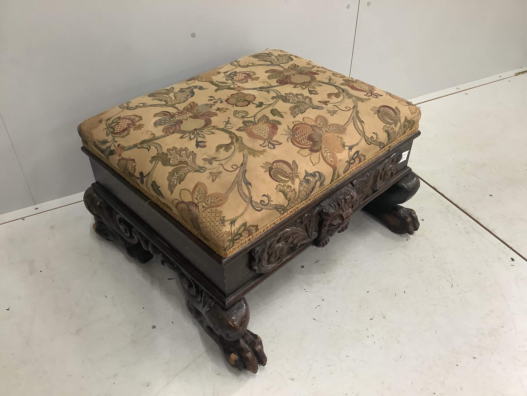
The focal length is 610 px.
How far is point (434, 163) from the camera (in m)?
2.307
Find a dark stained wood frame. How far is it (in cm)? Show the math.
Location: (259, 255)
Opposite edges: (103, 236), (414, 213)
Apparent size = √((414 - 103)² + (236 - 213)²) = 312 px
Physical size ≈ 78.8 cm
Depth = focal length · physical size / apparent size = 610 · 78.8 / 312 = 154.1 cm
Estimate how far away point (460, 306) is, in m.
1.720
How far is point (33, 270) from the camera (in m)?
1.807
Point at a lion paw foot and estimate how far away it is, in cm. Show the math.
Location: (402, 220)
Opposite edges: (386, 215), (418, 226)
Apparent size = √((418 - 386)² + (226 - 215)²) = 34 px
Physical size ≈ 10.7 cm
Depth = focal length · physical size / apparent size = 610 · 10.7 / 34 = 192.0 cm
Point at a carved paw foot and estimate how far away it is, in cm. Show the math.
Location: (235, 348)
Opposite edges: (186, 305), (264, 365)
Apparent size = √((264 - 186)² + (365 - 305)²) = 98 px
Physical size ≈ 24.6 cm
Depth = focal length · physical size / apparent size = 610 · 24.6 / 98 = 153.1 cm
